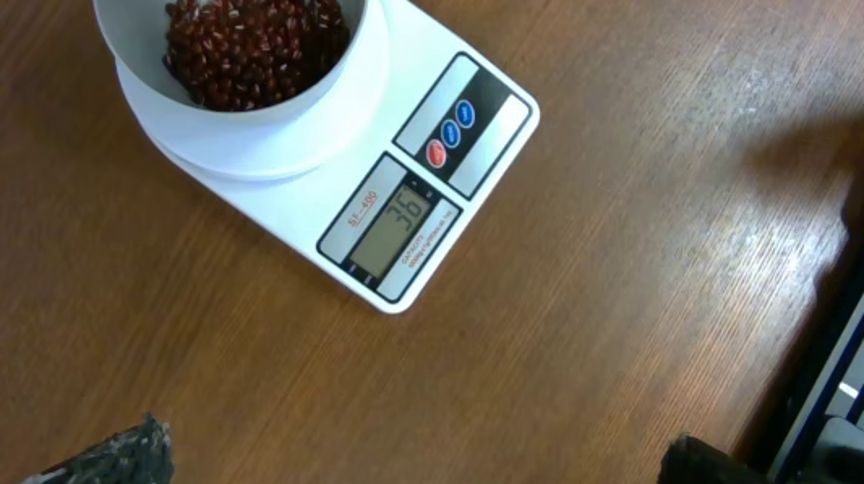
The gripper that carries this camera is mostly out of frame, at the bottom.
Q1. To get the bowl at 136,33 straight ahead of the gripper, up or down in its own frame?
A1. Up.

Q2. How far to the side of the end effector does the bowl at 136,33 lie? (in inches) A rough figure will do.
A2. Left by 5in.

